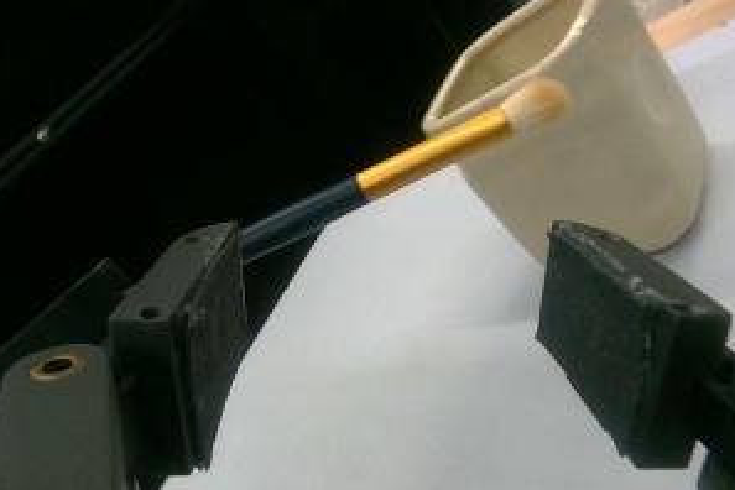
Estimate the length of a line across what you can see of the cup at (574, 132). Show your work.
True size ≈ 13.2 cm
Opposite edges: (498, 26), (658, 249)
Size in the image = √((658 - 498)² + (249 - 26)²) = 274 px
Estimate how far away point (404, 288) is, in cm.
39.4
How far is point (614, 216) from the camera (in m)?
0.230
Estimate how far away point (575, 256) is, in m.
0.094
